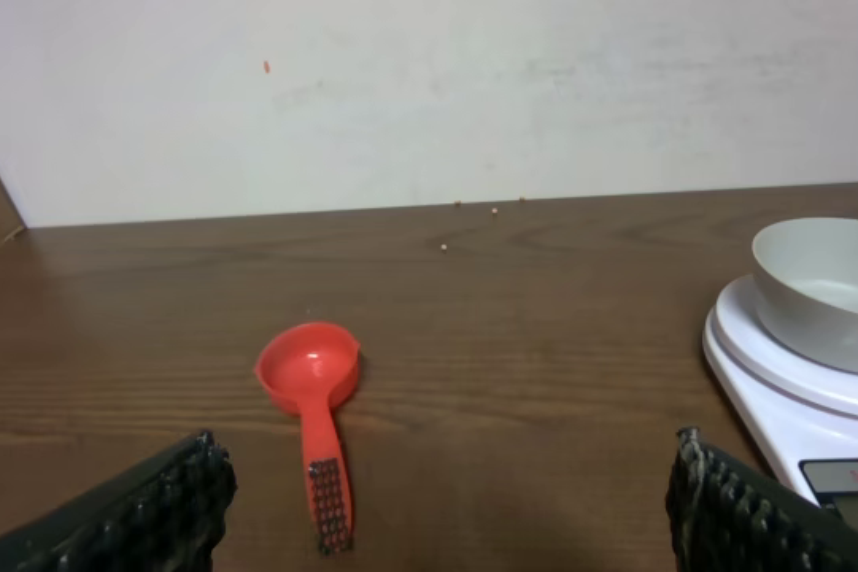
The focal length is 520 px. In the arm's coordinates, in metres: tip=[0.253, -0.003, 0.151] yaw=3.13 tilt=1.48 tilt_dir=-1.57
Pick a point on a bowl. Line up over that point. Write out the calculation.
Bowl: at (854, 277)
Going straight down, the gripper lands: below the picture
Offset right in the picture ≈ 0.256 m
Offset up in the picture ≈ 0.229 m
Picture right, in the arm's axes = (cos(yaw), sin(yaw)) = (cos(3.13), sin(3.13)) = (-1.000, 0.012)
Picture up, in the arm's axes = (-sin(yaw), cos(yaw)) = (-0.012, -1.000)
Move = offset right · picture right + offset up · picture up = 0.256 · (-1.000, 0.012) + 0.229 · (-0.012, -1.000) = (-0.259, -0.226) m
New position = tip + move = (0.253, -0.003) + (-0.259, -0.226) = (-0.006, -0.229) m
Distance to move = √((-0.259)² + (-0.226)²) = 0.344 m
Lined up before the move (within 0.02 m)? 0.344 ≥ 0.02, so no
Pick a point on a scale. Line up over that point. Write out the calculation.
Scale: at (854, 431)
Going straight down, the gripper lands: below the picture
Offset right in the picture ≈ 0.199 m
Offset up in the picture ≈ 0.125 m
Picture right, in the arm's axes = (cos(yaw), sin(yaw)) = (cos(3.13), sin(3.13)) = (-1.000, 0.012)
Picture up, in the arm's axes = (-sin(yaw), cos(yaw)) = (-0.012, -1.000)
Move = offset right · picture right + offset up · picture up = 0.199 · (-1.000, 0.012) + 0.125 · (-0.012, -1.000) = (-0.201, -0.123) m
New position = tip + move = (0.253, -0.003) + (-0.201, -0.123) = (0.052, -0.126) m
Distance to move = √((-0.201)² + (-0.123)²) = 0.236 m
Lined up before the move (within 0.02 m)? 0.236 ≥ 0.02, so no
